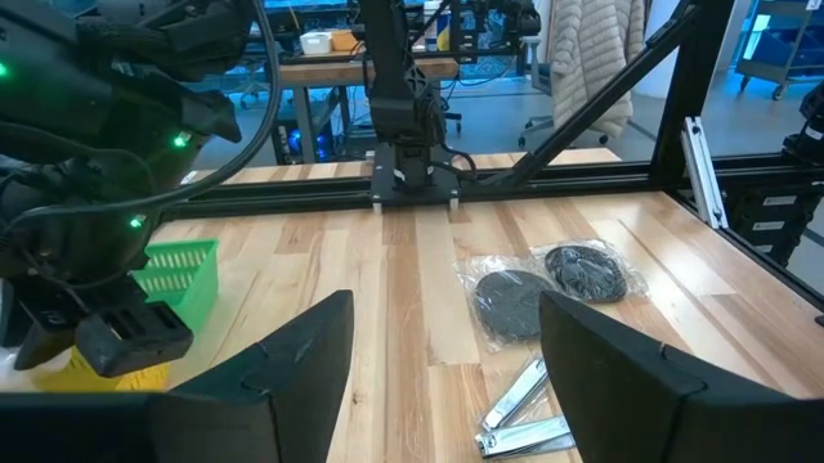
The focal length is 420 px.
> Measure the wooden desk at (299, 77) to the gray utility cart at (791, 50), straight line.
about 442 cm
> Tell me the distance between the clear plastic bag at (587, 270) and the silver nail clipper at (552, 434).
about 19 cm
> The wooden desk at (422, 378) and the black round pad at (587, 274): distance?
about 20 cm
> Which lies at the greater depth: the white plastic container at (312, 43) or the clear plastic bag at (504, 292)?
the white plastic container
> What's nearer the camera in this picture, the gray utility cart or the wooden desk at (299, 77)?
the wooden desk
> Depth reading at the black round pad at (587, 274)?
about 42 cm
